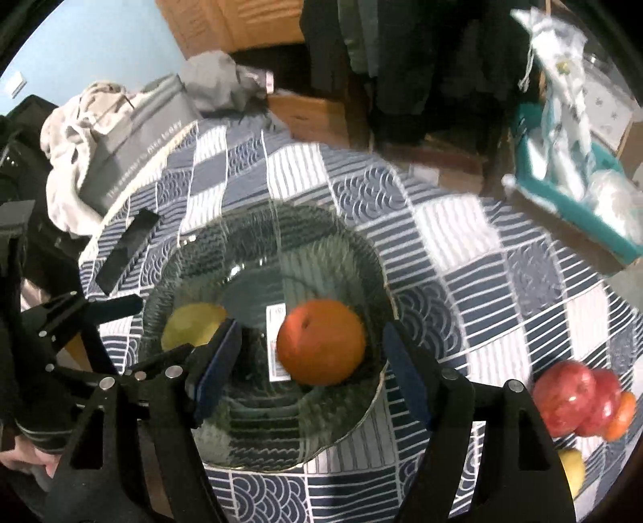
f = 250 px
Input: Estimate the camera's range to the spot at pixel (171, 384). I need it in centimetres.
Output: 6.4cm.
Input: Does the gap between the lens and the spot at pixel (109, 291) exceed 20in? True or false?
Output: false
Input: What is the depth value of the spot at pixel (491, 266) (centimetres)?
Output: I'd estimate 18.2cm.
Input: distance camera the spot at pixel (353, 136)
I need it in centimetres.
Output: It's about 71.1cm away.
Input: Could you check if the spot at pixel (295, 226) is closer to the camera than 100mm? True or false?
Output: false
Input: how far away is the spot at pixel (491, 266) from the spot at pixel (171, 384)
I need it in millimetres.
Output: Looks like 243mm.
